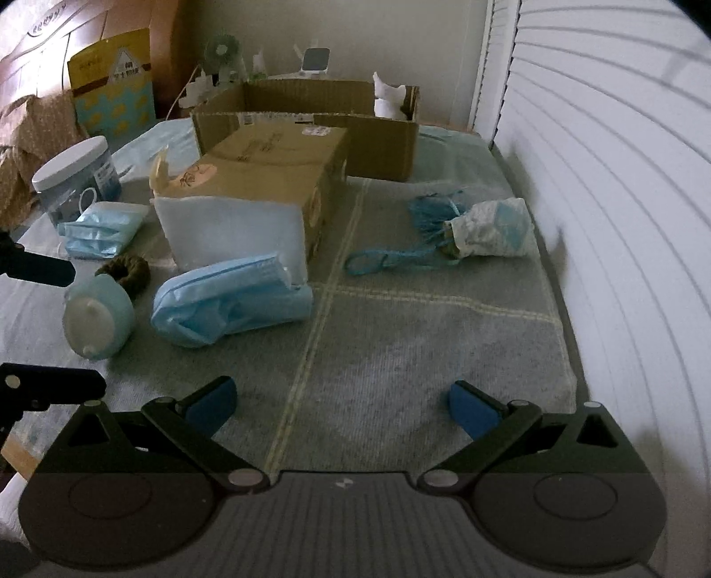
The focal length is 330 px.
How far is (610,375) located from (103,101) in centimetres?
109.9

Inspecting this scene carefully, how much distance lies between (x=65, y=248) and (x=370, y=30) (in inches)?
36.75

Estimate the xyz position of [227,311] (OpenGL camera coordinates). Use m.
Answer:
(-0.058, -0.003, -0.158)

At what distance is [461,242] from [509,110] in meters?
0.336

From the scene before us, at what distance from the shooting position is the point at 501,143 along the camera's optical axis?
1.335 ft

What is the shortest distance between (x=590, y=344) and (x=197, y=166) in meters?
0.279

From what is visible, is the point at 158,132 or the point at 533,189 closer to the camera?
the point at 533,189

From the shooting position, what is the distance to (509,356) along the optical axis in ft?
0.543

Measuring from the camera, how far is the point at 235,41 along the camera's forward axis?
2.009 ft

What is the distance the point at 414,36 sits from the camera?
0.692 meters

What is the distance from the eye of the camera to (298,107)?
36.8 cm

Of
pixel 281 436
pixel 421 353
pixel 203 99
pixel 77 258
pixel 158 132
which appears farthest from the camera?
pixel 203 99

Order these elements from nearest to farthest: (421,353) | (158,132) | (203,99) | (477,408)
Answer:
(477,408) → (421,353) → (158,132) → (203,99)

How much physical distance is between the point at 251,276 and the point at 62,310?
174 mm

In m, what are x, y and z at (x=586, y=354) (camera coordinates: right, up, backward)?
(0.155, -0.031, -0.169)

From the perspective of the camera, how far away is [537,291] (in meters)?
0.201

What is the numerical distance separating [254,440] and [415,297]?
0.120 metres

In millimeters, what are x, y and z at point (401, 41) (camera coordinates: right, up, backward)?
(162, 754, -712)

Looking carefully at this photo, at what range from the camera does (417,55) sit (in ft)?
2.417

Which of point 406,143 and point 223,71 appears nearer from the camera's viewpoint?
point 406,143

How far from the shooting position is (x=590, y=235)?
0.180 m

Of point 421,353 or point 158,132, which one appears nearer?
point 421,353

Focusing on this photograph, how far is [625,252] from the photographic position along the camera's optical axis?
138 mm
